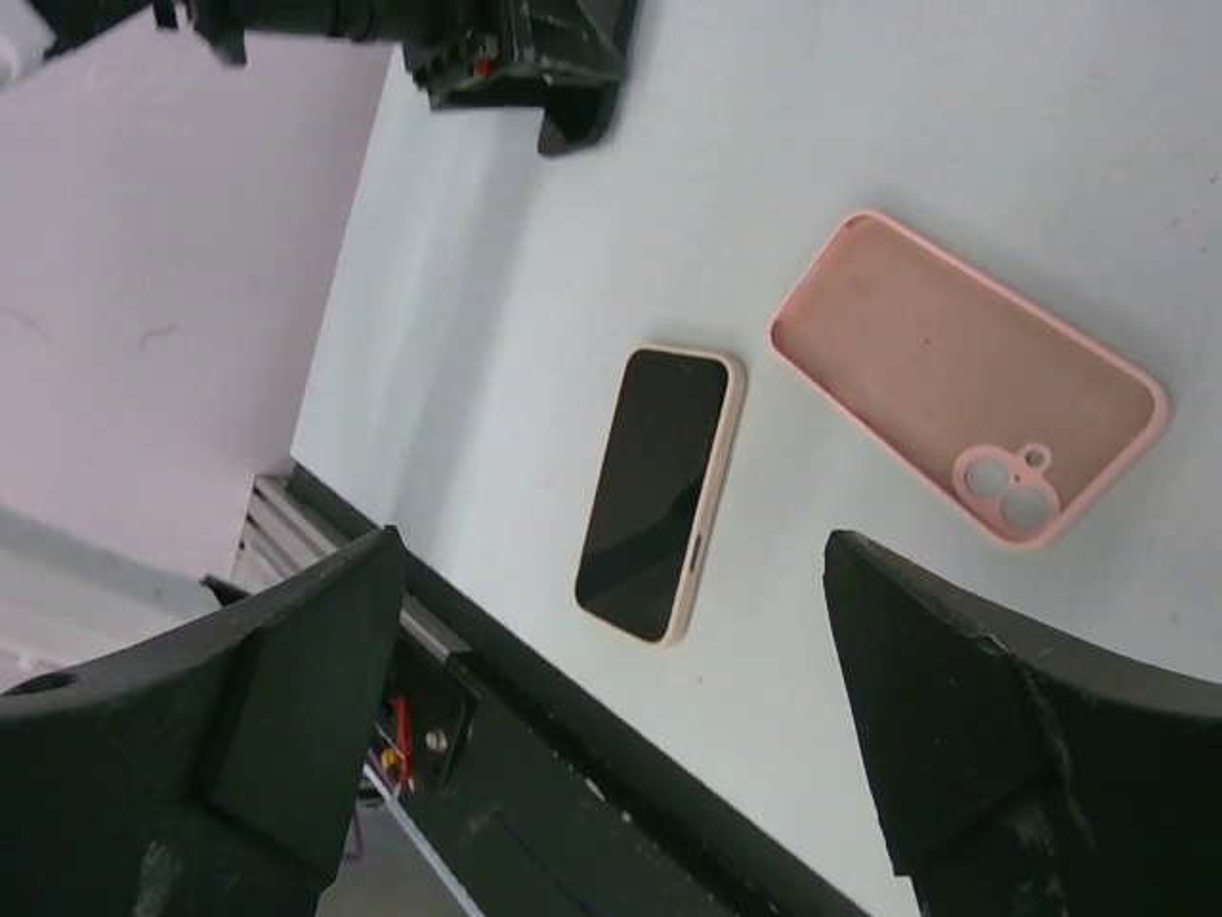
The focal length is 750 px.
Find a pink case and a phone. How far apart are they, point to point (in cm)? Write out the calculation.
Pink case: at (990, 396), depth: about 28.4 cm
Phone: at (680, 396), depth: about 37.7 cm
Gap across the image: about 11.1 cm
Depth gap = 37.7 - 28.4 = 9.3 cm
Distance = sqrt(gap across the image^2 + depth gap^2) = sqrt(11.1^2 + 9.3^2) = 14.5 cm
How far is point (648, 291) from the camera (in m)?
0.416
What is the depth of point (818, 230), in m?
0.346
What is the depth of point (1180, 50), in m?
0.257
